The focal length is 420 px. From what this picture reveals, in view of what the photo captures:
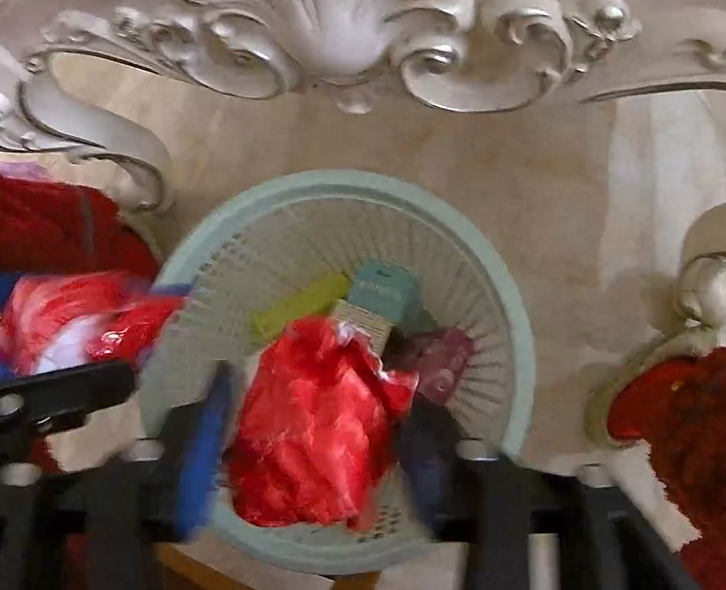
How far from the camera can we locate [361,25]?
0.144m

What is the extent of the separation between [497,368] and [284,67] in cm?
20.2

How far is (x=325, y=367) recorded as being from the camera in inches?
3.84

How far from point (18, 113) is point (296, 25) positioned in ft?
1.038

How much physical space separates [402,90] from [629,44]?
110 millimetres

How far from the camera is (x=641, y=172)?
0.437 metres

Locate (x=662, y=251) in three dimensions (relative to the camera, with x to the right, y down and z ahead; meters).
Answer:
(0.375, -0.045, 0.418)

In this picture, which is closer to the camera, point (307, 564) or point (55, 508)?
point (55, 508)

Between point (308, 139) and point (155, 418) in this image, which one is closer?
point (155, 418)

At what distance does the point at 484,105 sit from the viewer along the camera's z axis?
0.602 ft

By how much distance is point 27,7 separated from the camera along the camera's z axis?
15.0 cm

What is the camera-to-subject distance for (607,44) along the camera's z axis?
0.410 ft

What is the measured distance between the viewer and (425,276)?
30.6 cm

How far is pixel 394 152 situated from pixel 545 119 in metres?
0.208

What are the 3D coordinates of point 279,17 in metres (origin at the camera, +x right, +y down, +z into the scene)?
(-0.032, -0.117, 0.145)

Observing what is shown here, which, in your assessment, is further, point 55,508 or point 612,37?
point 612,37

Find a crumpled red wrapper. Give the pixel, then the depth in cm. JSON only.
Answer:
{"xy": [310, 433], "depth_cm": 8.9}

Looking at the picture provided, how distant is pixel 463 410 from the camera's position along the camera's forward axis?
0.899ft
